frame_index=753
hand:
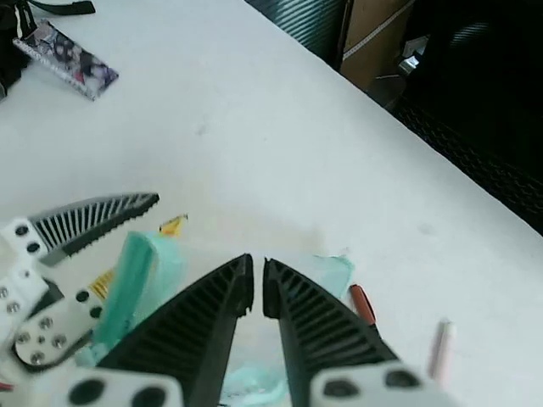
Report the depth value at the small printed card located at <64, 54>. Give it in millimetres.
432 mm.
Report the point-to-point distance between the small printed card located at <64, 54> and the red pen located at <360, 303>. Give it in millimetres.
420 mm.
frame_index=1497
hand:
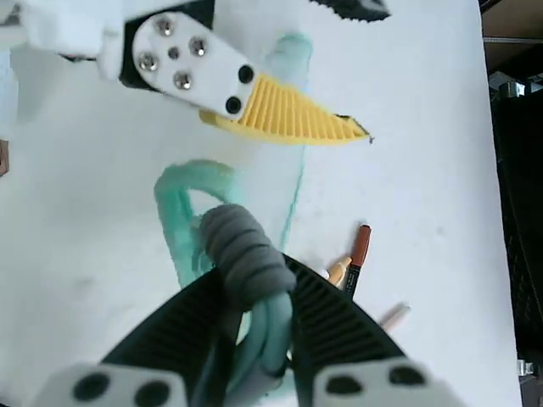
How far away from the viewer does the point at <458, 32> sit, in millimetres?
461 mm.
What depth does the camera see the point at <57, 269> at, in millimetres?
262 mm.
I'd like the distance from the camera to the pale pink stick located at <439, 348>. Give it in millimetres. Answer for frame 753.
366 mm.
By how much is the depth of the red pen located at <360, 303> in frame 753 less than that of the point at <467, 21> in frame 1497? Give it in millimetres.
102 mm.
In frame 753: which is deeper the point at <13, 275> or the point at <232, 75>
The point at <232, 75>.
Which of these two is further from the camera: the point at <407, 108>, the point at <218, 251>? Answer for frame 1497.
The point at <407, 108>.
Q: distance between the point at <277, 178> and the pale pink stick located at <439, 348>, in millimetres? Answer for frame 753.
235 mm.
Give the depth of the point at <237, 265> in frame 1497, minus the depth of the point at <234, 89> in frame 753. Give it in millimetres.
-370 mm.
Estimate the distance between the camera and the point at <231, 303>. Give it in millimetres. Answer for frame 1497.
106 mm.
